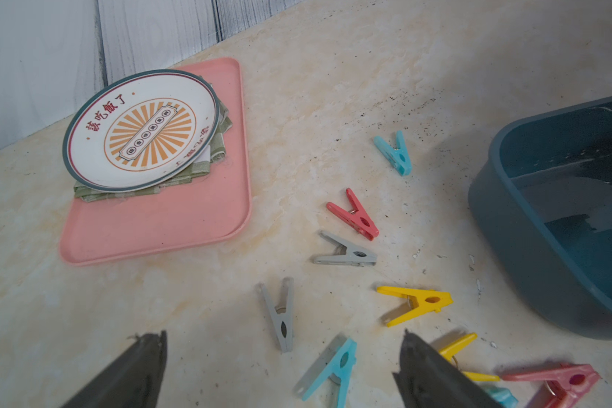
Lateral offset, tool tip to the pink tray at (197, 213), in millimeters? 81 to the left
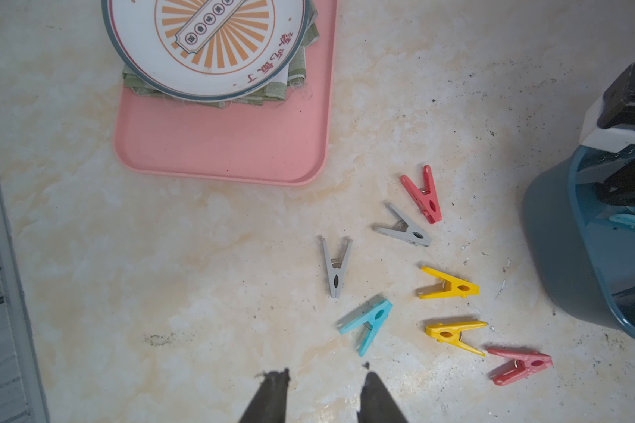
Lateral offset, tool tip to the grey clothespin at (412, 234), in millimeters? 95 to the right
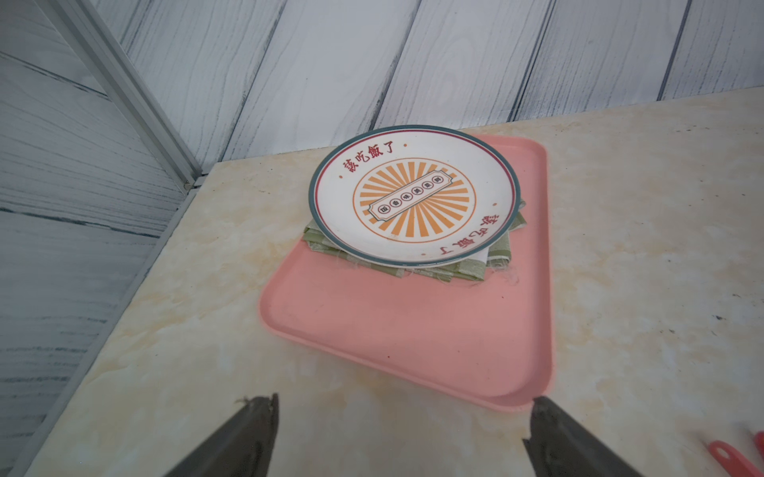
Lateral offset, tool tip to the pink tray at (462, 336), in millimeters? 52 to the right
